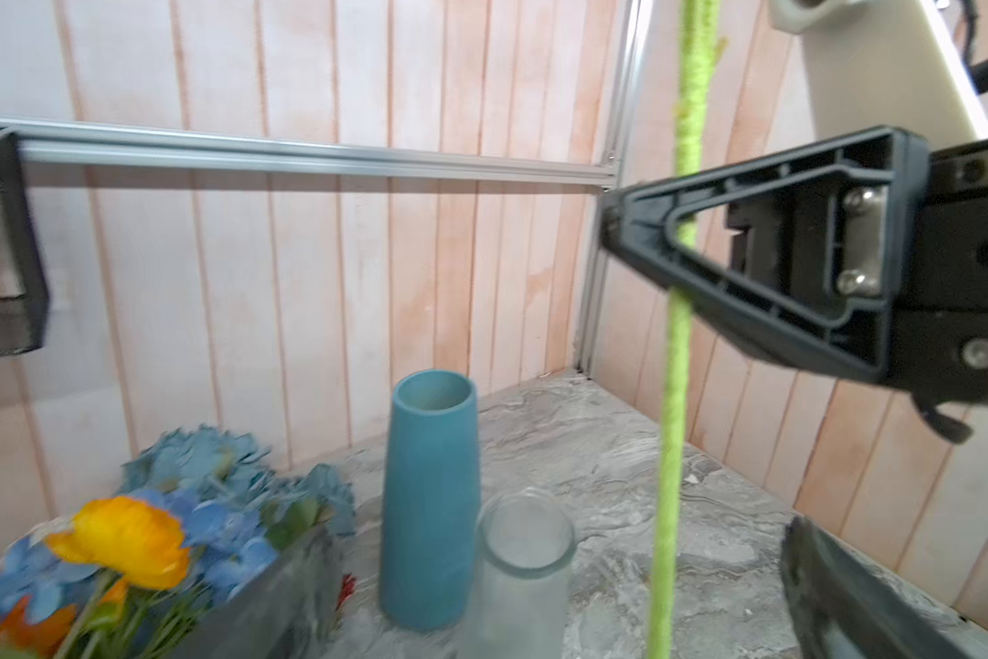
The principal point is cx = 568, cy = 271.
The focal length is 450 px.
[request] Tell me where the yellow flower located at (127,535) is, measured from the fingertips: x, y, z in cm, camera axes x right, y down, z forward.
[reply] -24.3, 8.0, 16.0
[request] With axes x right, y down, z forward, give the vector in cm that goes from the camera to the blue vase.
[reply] -10.2, 13.6, 37.3
